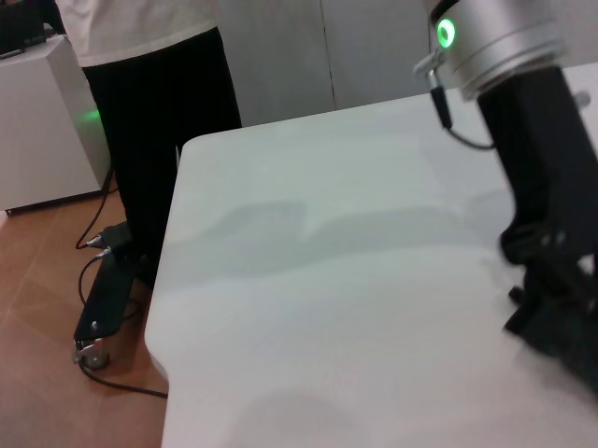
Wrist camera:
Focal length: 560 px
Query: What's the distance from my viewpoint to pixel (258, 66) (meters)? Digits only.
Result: 2.11
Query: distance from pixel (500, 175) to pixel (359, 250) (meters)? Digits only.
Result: 0.17
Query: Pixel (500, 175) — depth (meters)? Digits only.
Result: 0.54
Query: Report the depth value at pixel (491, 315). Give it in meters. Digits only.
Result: 0.39
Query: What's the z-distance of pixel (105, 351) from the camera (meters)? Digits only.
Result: 1.39
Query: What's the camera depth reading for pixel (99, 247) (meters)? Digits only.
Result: 1.74
